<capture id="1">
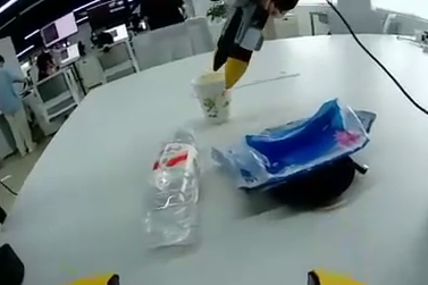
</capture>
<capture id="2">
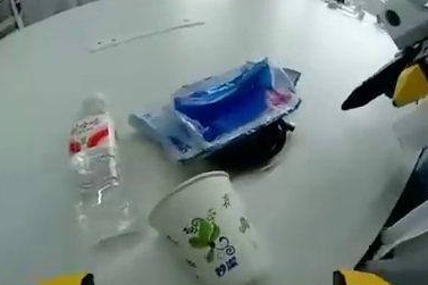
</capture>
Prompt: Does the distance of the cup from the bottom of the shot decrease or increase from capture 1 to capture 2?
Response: Decrease.

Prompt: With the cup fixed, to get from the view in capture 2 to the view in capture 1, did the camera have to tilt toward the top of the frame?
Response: No.

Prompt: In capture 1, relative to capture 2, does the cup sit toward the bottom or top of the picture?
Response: Top.

